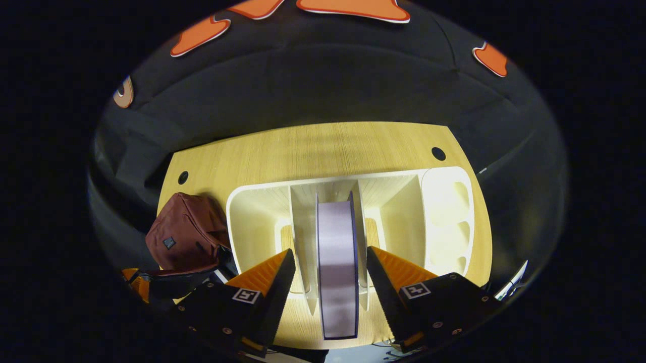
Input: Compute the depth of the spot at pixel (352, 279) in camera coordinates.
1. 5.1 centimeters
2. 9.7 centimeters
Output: 2. 9.7 centimeters
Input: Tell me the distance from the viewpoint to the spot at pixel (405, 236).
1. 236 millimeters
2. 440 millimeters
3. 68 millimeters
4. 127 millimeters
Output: 1. 236 millimeters
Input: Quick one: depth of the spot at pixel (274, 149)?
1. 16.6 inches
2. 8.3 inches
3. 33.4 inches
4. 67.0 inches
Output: 1. 16.6 inches
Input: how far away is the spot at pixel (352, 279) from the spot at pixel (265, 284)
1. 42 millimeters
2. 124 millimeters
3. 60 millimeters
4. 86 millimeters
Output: 3. 60 millimeters
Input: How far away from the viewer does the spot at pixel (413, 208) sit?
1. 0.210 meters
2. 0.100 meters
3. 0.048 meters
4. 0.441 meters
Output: 1. 0.210 meters
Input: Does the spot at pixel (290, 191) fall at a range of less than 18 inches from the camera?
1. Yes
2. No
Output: 1. Yes
